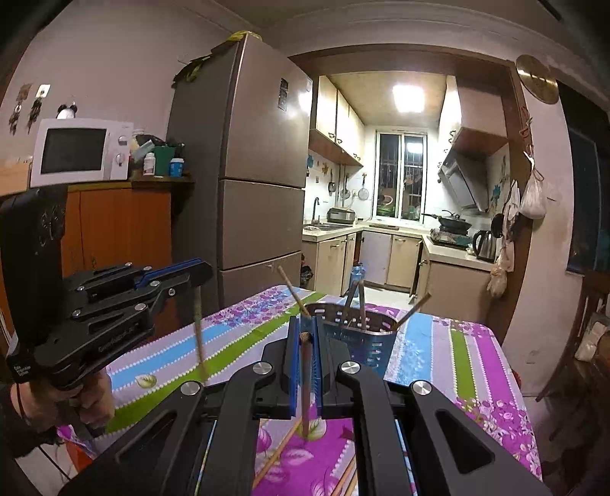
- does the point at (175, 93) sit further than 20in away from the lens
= yes
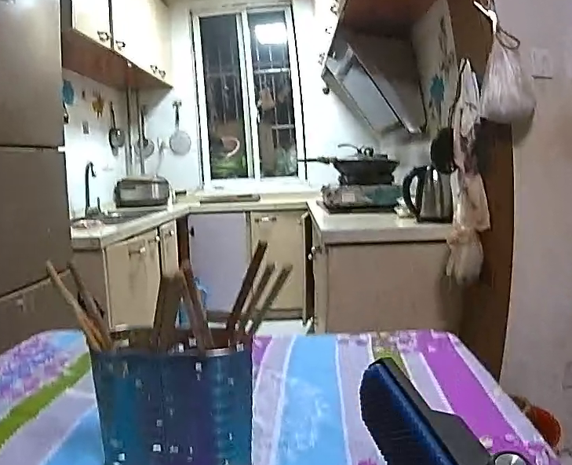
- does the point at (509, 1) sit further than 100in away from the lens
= no
